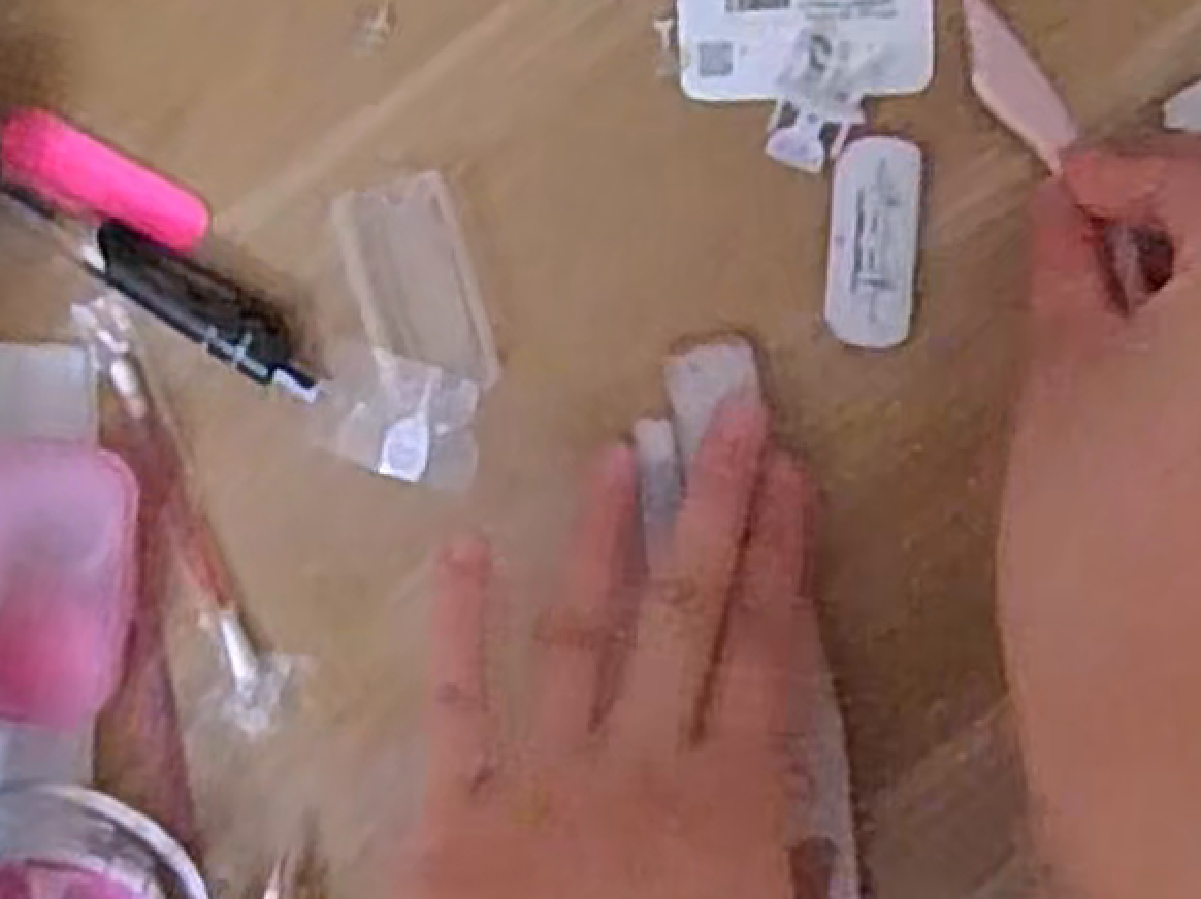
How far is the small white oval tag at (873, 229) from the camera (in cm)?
35.9
